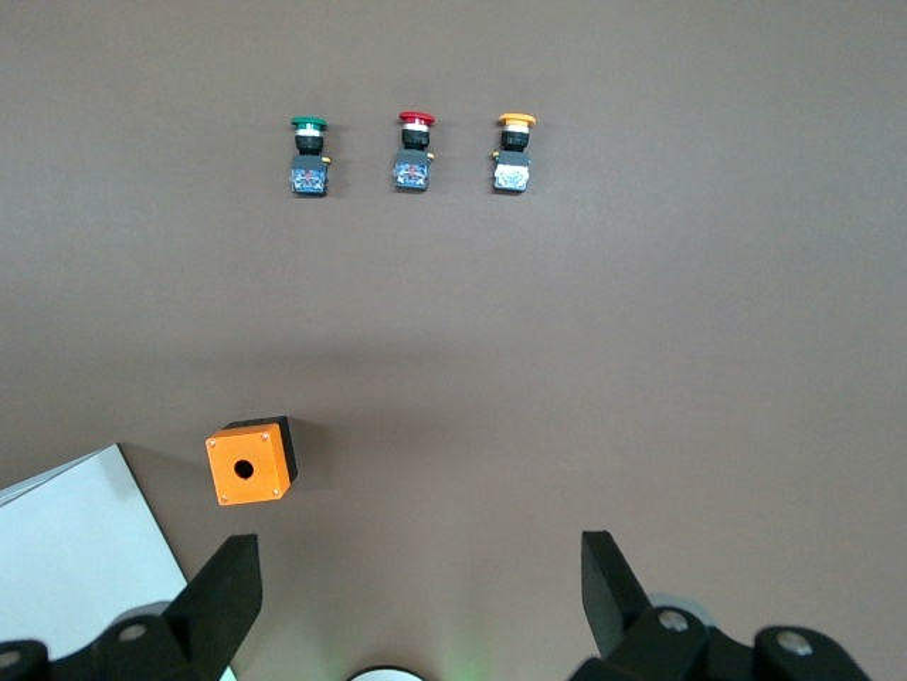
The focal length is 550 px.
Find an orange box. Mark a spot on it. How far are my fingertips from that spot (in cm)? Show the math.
Where the fingertips would meet: at (420, 542), depth ~ 16.4 cm
Orange box: at (250, 453), depth ~ 59.3 cm
Forward = object depth - fingertip depth = 59.3 - 16.4 = 42.9 cm
Right of the fingertips ~ -21.3 cm
Down from the fingertips ~ 6.0 cm
Total distance = sqrt(forward**2 + right**2 + down**2) = sqrt(42.9**2 + (-21.3)**2 + 6.0**2) = 48.3 cm
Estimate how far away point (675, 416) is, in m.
0.646
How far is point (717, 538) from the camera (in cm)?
67.0
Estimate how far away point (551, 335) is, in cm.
63.3
